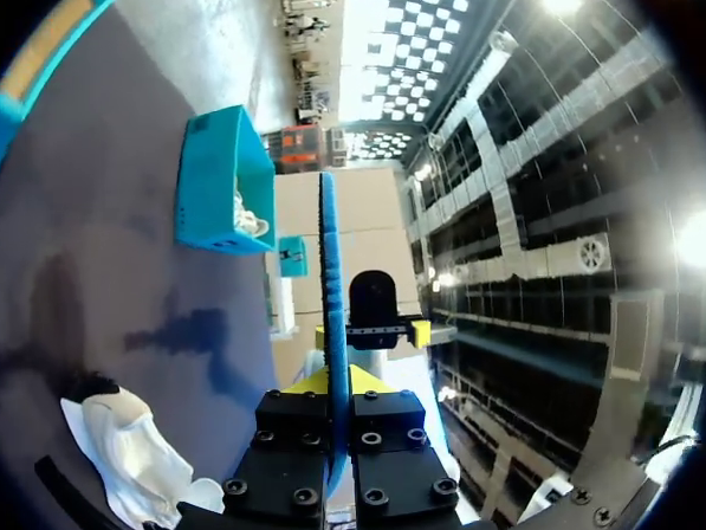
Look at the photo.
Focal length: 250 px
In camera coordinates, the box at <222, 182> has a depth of 0.42 m.
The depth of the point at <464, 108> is 4.87 m.
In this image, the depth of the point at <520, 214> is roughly 4.05 m.
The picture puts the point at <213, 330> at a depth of 0.54 m.
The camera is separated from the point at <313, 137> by 3.91 m.
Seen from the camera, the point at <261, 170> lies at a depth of 0.78 m.
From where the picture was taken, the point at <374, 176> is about 2.75 m away.
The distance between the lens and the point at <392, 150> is 7.41 m.
